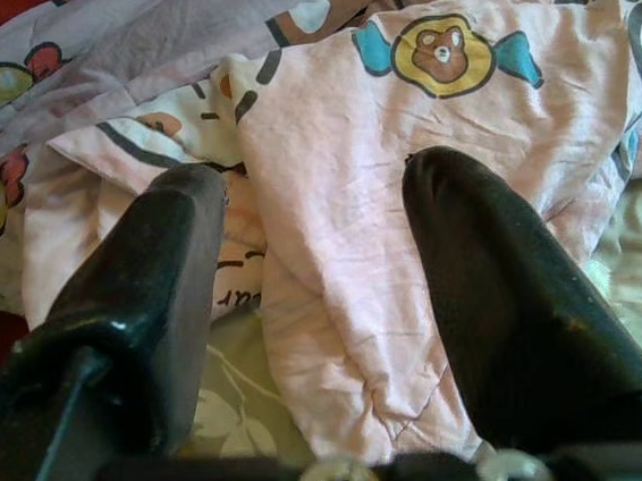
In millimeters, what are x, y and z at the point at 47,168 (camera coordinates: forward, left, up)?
(296, 182, 48)

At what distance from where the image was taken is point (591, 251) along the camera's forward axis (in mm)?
295

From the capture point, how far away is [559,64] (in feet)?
1.023

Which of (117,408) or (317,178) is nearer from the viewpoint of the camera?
(117,408)

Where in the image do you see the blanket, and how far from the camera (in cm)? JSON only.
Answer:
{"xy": [337, 255], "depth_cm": 25.5}

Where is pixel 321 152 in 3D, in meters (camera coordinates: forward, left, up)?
(0.276, 0.000, 0.053)

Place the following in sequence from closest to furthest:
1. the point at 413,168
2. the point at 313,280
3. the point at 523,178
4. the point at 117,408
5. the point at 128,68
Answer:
1. the point at 117,408
2. the point at 413,168
3. the point at 313,280
4. the point at 523,178
5. the point at 128,68

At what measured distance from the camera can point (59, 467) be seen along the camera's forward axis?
0.164 ft

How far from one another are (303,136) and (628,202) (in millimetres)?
241

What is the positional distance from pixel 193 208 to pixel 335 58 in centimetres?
26.9

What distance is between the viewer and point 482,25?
325 mm

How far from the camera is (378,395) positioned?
242 millimetres

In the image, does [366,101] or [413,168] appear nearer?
[413,168]

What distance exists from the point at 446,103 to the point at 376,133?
0.055 metres

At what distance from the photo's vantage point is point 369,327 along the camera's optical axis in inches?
9.80

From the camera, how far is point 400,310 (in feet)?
0.859

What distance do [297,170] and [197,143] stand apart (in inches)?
3.27

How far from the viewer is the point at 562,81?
305 millimetres
